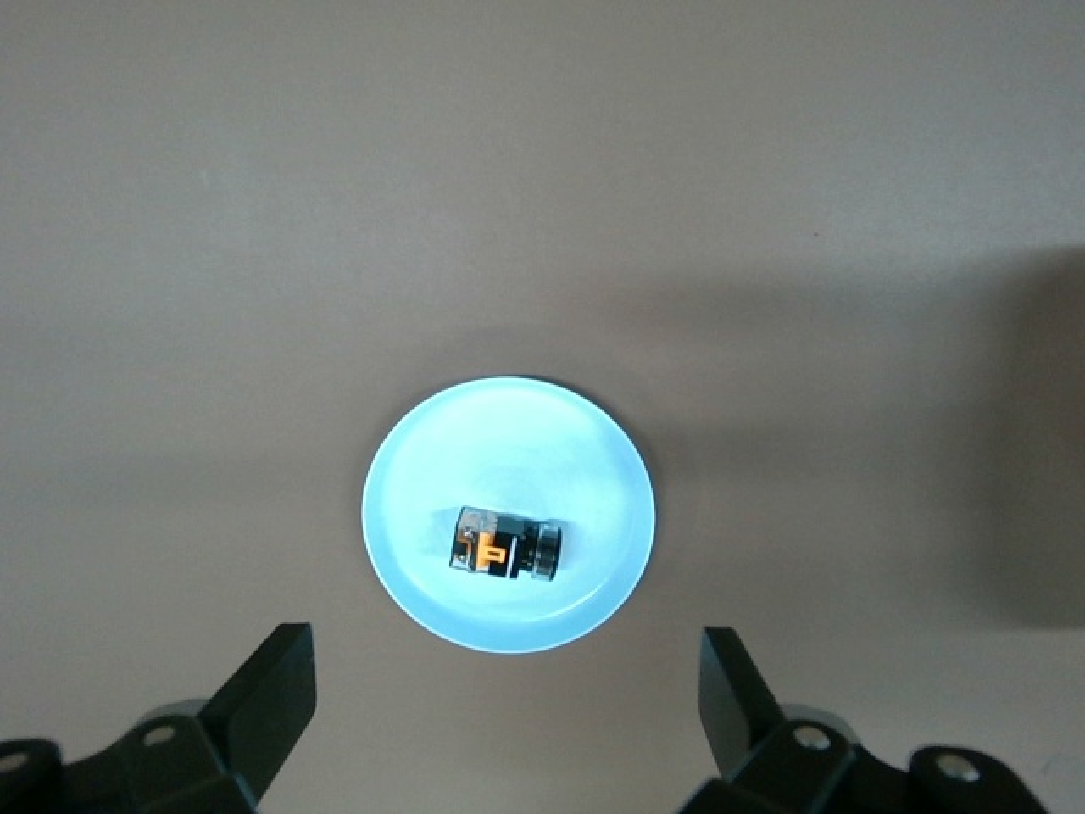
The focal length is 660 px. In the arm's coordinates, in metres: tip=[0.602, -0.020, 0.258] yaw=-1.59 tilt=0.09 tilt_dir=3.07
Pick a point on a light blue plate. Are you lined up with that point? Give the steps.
Light blue plate: at (526, 448)
Going straight down, the gripper lands at: (533, 439)
Gap right in the image ≈ -0.005 m
Gap up in the image ≈ -0.006 m
Image right, in the arm's axes = (cos(yaw), sin(yaw)) = (cos(-1.59), sin(-1.59)) = (-0.019, -1.000)
Image up, in the arm's axes = (-sin(yaw), cos(yaw)) = (1.000, -0.019)
Move = gap right × image right + gap up × image up = -0.005 × (-0.019, -1.000) + (-0.006) × (1.000, -0.019) = (-0.006, 0.005) m
Target = tip + move = (0.602, -0.020) + (-0.006, 0.005) = (0.596, -0.015) m
Length of the move = √((-0.006)² + 0.005²) = 0.008 m
Lined up (within 0.02 m)? 0.008 < 0.02, so yes
